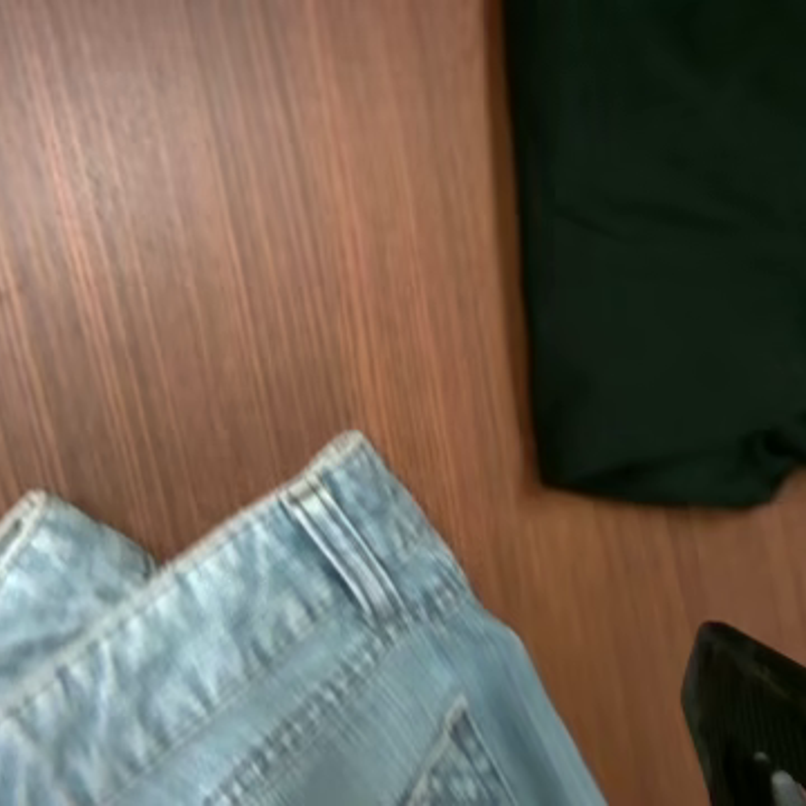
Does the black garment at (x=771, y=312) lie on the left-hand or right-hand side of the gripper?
right
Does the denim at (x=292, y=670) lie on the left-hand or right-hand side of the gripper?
left
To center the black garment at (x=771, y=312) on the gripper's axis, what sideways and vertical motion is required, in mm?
170 to the right, 20 down
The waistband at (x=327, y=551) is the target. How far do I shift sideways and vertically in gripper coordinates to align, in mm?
3 to the left, 60 down
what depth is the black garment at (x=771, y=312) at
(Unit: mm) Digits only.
286
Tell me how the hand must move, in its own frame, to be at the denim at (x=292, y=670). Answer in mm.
14 to the left, 89 down, 83 forward
